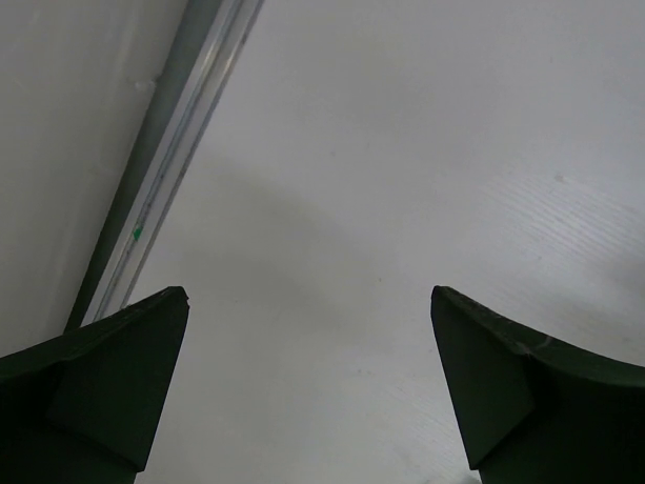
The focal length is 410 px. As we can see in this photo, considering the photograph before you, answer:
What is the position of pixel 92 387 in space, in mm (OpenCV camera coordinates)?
(-51, 32, 90)

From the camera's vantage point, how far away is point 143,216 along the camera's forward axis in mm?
380

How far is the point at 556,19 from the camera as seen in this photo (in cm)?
27.1

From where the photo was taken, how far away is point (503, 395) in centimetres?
9.1

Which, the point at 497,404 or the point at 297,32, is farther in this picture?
the point at 297,32

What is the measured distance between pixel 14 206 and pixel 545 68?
402 millimetres

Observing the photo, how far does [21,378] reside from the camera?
0.232 ft

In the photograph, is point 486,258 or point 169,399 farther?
point 169,399

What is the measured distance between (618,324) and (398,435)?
0.170 meters

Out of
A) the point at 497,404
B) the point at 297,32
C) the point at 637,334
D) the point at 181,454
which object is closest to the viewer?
the point at 497,404

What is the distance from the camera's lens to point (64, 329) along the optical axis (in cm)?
44.2

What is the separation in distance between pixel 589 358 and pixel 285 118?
27.6 cm

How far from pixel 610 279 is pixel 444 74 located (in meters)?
0.178

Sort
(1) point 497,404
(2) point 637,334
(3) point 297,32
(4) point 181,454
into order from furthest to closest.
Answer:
(4) point 181,454
(3) point 297,32
(2) point 637,334
(1) point 497,404

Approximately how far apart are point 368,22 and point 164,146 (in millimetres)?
207

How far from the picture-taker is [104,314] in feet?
1.271

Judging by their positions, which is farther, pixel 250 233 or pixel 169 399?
pixel 169 399

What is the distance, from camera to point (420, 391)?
0.301 m

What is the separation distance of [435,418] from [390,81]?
0.247m

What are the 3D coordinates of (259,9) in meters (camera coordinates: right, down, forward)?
(-0.049, -0.180, 0.320)

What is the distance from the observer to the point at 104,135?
368 millimetres

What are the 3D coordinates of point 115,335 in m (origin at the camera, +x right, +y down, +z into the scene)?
(-0.051, 0.023, 0.100)

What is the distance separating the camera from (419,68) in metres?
0.293
